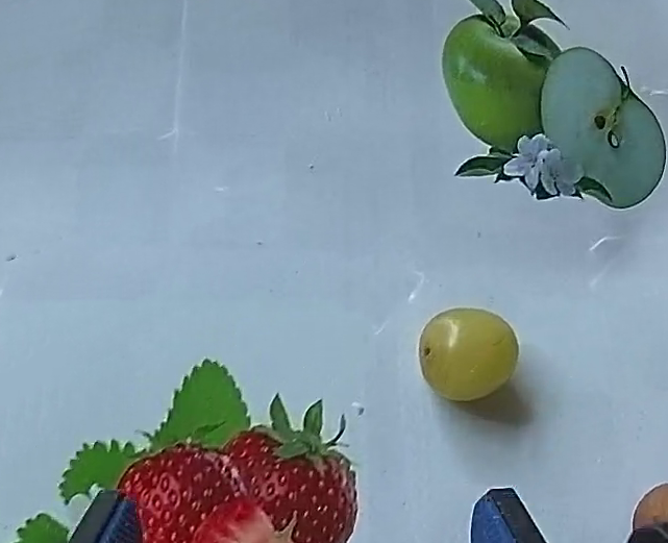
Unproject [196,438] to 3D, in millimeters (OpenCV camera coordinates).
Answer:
(-34, 41, 154)

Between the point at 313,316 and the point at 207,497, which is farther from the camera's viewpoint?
the point at 313,316

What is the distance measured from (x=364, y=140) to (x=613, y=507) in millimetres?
131

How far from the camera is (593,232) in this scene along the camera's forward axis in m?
0.197

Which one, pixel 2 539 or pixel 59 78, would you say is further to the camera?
pixel 59 78

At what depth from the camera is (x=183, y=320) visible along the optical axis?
0.163m

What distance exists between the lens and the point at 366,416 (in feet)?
0.538

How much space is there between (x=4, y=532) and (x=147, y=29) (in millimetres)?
149

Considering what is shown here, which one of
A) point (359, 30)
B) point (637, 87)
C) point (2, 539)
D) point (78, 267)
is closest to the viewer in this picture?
point (2, 539)

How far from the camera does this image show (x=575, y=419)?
0.572 feet

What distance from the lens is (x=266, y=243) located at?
0.174 meters

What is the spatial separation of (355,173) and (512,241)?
51mm

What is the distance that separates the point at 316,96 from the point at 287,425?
96 millimetres

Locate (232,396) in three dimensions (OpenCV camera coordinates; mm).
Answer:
(-26, 31, 159)

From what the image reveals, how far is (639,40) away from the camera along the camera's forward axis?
0.746 ft

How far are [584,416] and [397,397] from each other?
2.28 inches

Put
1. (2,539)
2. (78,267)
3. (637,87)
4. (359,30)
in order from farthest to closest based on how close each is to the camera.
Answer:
1. (637,87)
2. (359,30)
3. (78,267)
4. (2,539)

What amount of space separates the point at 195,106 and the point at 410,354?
94mm

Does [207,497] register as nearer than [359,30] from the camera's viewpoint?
Yes

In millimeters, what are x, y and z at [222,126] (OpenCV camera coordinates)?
(-32, -42, 181)

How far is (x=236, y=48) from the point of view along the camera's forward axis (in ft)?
0.612

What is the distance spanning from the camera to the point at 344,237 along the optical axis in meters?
0.179

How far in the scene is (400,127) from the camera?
0.192 metres
